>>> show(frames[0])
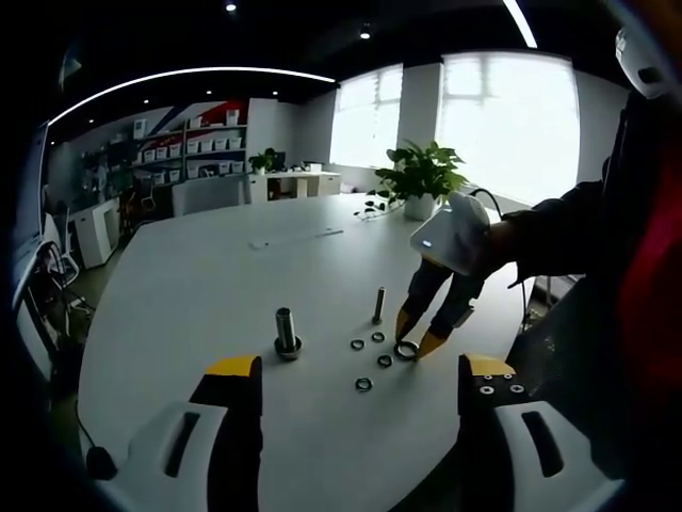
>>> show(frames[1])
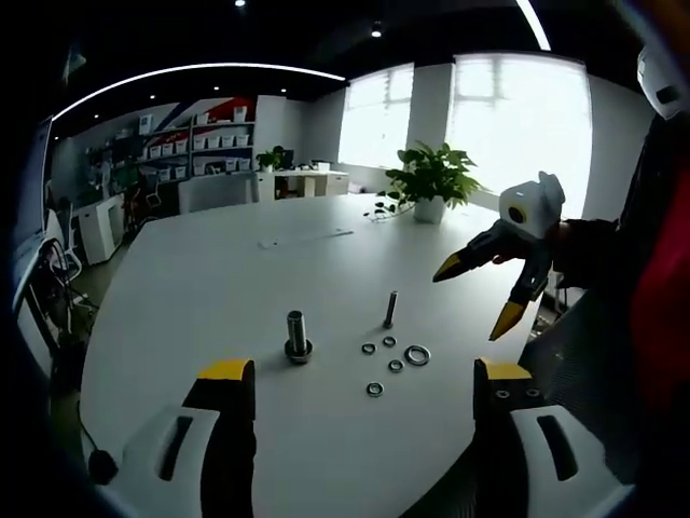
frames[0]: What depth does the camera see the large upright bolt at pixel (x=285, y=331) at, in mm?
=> About 238 mm.
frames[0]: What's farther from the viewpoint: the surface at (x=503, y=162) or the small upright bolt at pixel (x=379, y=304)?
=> It's the surface at (x=503, y=162).
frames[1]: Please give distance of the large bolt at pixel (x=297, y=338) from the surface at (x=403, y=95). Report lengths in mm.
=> My estimate is 3822 mm.
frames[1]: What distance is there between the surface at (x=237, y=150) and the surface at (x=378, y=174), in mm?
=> About 3275 mm, straight-line.
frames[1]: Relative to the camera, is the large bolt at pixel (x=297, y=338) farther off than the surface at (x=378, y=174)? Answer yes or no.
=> no
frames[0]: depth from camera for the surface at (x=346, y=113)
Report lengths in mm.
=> About 3678 mm.
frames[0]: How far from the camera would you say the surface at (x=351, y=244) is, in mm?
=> It's about 626 mm away.
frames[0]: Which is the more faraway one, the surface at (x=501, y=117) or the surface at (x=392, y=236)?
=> The surface at (x=501, y=117).
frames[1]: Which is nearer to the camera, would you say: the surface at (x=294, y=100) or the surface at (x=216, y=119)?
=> Closer: the surface at (x=216, y=119)
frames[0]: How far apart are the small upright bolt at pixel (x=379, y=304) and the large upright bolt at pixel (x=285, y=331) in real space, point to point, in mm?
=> Estimated: 143 mm.
